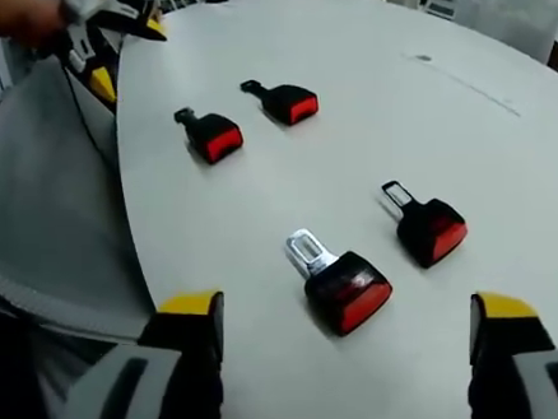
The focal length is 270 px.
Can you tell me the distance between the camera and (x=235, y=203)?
0.859 feet

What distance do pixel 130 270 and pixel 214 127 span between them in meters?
0.181

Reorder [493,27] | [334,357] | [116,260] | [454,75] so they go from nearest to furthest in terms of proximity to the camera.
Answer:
[334,357], [116,260], [454,75], [493,27]

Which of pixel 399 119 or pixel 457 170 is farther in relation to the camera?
pixel 399 119

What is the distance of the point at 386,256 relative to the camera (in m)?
0.208

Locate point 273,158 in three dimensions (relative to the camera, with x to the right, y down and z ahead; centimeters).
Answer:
(-0.7, -5.6, 29.6)

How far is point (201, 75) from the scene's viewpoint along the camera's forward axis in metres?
0.474

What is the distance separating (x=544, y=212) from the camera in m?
0.197

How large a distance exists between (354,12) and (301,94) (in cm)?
76.5

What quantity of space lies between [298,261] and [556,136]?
49.2 cm

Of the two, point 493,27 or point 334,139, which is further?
point 493,27

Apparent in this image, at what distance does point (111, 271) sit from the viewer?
0.737ft

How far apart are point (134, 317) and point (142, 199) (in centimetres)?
13.5

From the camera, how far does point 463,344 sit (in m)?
0.149

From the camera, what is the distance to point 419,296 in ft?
0.596

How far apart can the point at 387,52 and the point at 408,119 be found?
28.0 cm

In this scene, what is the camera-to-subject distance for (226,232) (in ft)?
0.797

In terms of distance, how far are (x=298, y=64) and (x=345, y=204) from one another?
13.64 inches

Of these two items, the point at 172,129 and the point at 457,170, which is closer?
the point at 457,170

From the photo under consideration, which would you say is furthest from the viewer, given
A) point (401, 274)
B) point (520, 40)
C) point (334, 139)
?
point (520, 40)

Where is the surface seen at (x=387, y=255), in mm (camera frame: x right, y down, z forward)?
(88, 40, 208)

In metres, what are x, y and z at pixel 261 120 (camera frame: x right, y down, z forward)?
(-0.026, -0.117, 0.346)

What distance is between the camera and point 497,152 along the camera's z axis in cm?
26.3
